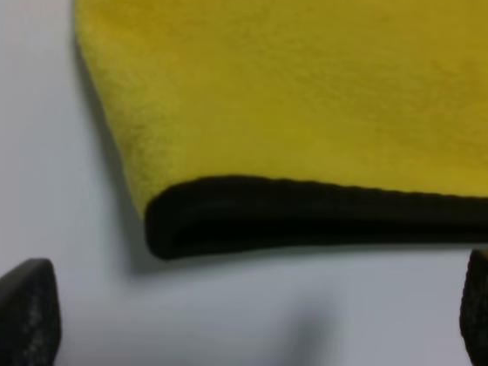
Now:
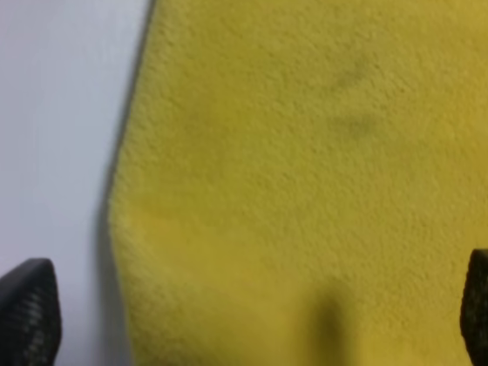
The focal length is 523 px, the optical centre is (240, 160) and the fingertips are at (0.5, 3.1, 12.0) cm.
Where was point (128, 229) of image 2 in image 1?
[91, 33]
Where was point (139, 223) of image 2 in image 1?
[102, 29]
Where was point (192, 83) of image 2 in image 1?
out of view
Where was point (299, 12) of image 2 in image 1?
out of view
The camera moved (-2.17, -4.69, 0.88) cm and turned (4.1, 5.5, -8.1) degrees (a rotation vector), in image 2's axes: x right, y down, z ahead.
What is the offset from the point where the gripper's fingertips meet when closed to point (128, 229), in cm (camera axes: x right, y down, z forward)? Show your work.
Same point in image 1: (91, 33)
Lens distortion: small
Corrected for the turn = (91, 33) rotated by (-4.1, -5.5, 8.1) degrees = (55, 45)
Shift in y = 45 - 229 = -184 px
Pixels from centre = 45 - 160 = -115 px
Depth = (focal length * move down - pixels from centre * move ahead) / shift = (523 * (-4.69) - (-115) * 0.88) / (-184) = (-2452.87 - (-101.2)) / (-184) = -2351.67 / (-184) = 12.8 cm
Right of the camera = (x - centre x) * depth / focal length = (128 - 240) * 12.8 / 523 = -2.7 cm
Down from the camera = (y - centre y) * depth / focal length = (229 - 160) * 12.8 / 523 = 1.7 cm
From the fingertips = (right, down, depth) - fingertips = (-2.7, 1.7, 12.8) - (0.5, 3.1, 12.0) = (-3.2, -1.4, 0.8) cm
Would closing now pinch that exact spot? maybe
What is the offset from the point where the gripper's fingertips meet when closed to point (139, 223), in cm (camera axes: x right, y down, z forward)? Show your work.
Same point in image 1: (102, 29)
Lens distortion: small
Corrected for the turn = (102, 29) rotated by (-4.1, -5.5, 8.1) degrees = (67, 43)
Shift in y = 43 - 223 = -180 px
Pixels from centre = 43 - 160 = -117 px
Depth = (focal length * move down - pixels from centre * move ahead) / shift = (523 * (-4.69) - (-117) * 0.88) / (-180) = (-2452.87 - (-102.96)) / (-180) = -2349.91 / (-180) = 13.1 cm
Right of the camera = (x - centre x) * depth / focal length = (139 - 240) * 13.1 / 523 = -2.5 cm
Down from the camera = (y - centre y) * depth / focal length = (223 - 160) * 13.1 / 523 = 1.6 cm
From the fingertips = (right, down, depth) - fingertips = (-2.5, 1.6, 13.1) - (0.5, 3.1, 12.0) = (-3.0, -1.5, 1.1) cm
Would closing now pinch that exact spot? no
